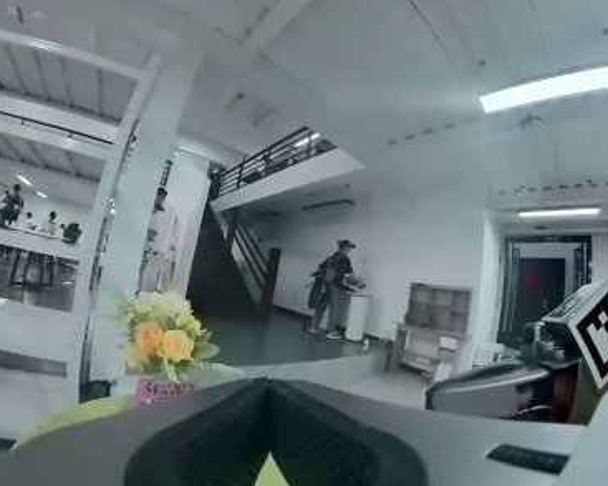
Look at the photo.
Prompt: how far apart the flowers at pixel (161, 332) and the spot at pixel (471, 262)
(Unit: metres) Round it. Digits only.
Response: 3.8

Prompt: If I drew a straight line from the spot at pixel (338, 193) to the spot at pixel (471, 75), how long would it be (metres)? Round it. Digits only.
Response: 3.3

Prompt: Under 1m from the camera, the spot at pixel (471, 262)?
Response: No

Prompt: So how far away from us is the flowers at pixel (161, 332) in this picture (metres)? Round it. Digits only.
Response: 0.3

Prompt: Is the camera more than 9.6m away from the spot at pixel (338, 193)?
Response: No

